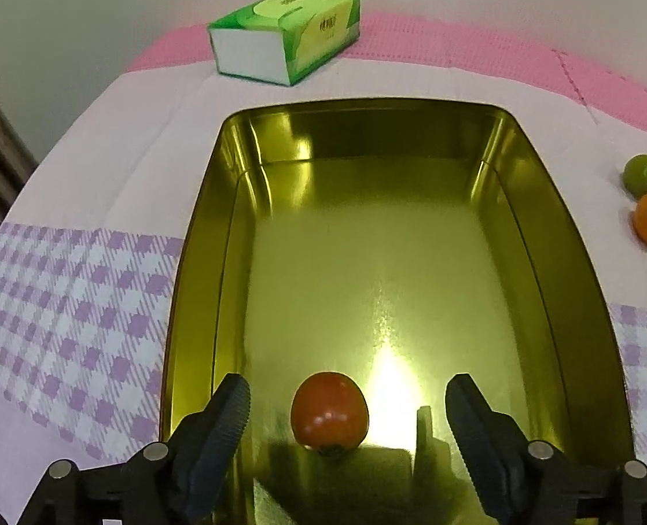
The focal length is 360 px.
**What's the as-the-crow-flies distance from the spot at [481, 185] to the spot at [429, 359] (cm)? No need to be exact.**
About 12 centimeters apart.

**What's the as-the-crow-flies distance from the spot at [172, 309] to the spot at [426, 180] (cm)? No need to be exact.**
About 17 centimeters apart.

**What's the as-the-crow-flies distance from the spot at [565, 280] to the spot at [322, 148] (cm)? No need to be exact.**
About 16 centimeters apart.

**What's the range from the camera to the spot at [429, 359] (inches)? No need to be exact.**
Depth: 6 inches.

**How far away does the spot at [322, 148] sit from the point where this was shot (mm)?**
223 millimeters or so.

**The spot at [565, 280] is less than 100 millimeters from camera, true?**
no

